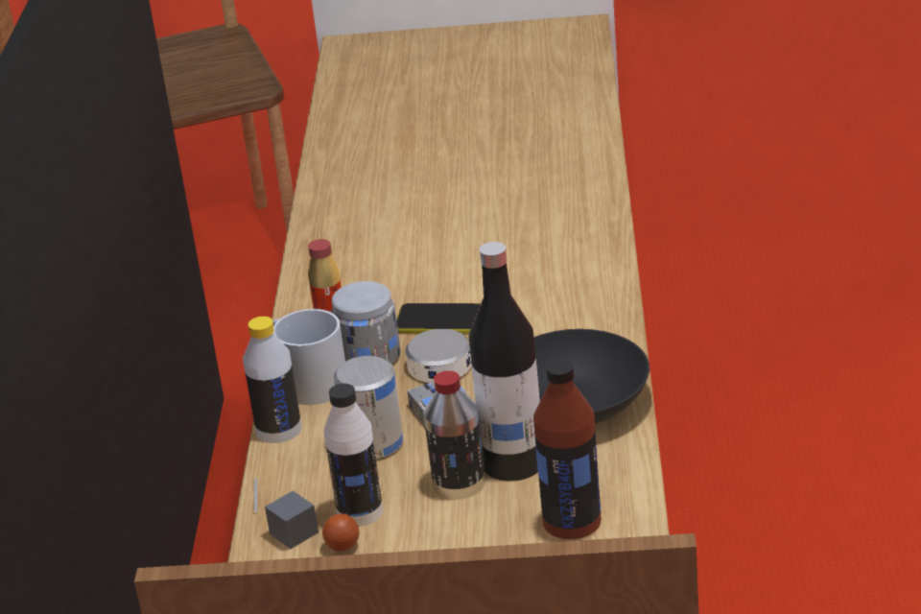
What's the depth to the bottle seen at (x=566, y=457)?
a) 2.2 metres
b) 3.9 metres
a
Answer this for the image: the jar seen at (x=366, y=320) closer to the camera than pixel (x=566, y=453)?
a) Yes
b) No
b
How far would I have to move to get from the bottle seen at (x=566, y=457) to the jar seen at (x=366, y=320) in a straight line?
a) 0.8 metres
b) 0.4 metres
b
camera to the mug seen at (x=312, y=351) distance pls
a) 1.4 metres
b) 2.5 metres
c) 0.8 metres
b
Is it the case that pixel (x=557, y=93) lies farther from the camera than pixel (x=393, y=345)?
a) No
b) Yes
b
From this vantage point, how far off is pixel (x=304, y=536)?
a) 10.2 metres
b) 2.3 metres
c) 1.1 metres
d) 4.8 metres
b
